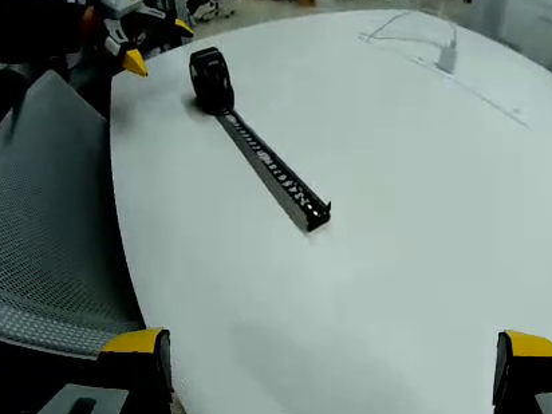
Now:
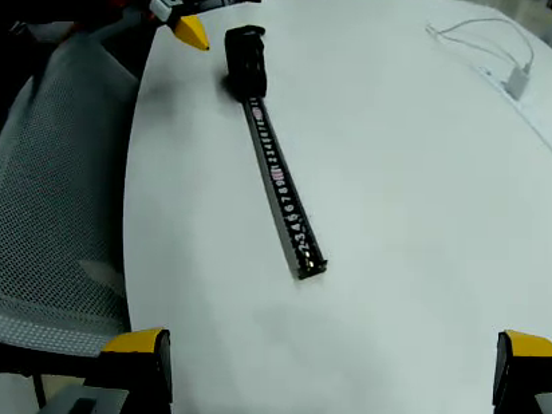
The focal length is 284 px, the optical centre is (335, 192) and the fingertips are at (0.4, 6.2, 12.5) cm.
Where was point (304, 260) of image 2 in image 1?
[309, 211]
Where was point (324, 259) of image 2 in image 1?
[326, 205]
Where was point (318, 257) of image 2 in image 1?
[320, 205]
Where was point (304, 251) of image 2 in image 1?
[306, 205]
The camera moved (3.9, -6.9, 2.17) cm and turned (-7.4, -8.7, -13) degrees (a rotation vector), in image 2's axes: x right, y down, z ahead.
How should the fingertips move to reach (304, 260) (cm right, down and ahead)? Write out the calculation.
In image 1: (309, 211)
Lens distortion: small
Without the rotation = (309, 211) rotated by (7.4, 8.7, 13) degrees = (352, 173)
Disparity in y = 173 - 260 = -87 px
Pixels from centre = 173 - 192 = -19 px
Depth = (focal length * move down - pixels from centre * move ahead) / disparity = (284 * (-6.9) - (-19) * 2.17) / (-87) = (-1959.6 - (-41.23)) / (-87) = -1918.37 / (-87) = 22.1 cm
Right of the camera = (x - centre x) * depth / focal length = (304 - 335) * 22.1 / 284 = -2.4 cm
Down from the camera = (y - centre y) * depth / focal length = (260 - 192) * 22.1 / 284 = 5.3 cm
Offset = (right, down, depth) - fingertips = (-2.4, 5.3, 22.1) - (0.4, 6.2, 12.5) = (-2.8, -0.9, 9.6) cm
Between the fingers? no
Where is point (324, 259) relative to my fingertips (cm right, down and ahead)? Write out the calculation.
In image 1: (326, 205)
Lens distortion: small
Without the rotation = (326, 205) rotated by (7.4, 8.7, 13) degrees = (370, 171)
Disparity in y = 171 - 259 = -88 px
Pixels from centre = 171 - 192 = -21 px
Depth = (focal length * move down - pixels from centre * move ahead) / disparity = (284 * (-6.9) - (-21) * 2.17) / (-88) = (-1959.6 - (-45.57)) / (-88) = -1914.03 / (-88) = 21.8 cm
Right of the camera = (x - centre x) * depth / focal length = (324 - 335) * 21.8 / 284 = -0.8 cm
Down from the camera = (y - centre y) * depth / focal length = (259 - 192) * 21.8 / 284 = 5.1 cm
Offset = (right, down, depth) - fingertips = (-0.8, 5.1, 21.8) - (0.4, 6.2, 12.5) = (-1.2, -1.1, 9.3) cm
Between the fingers? no
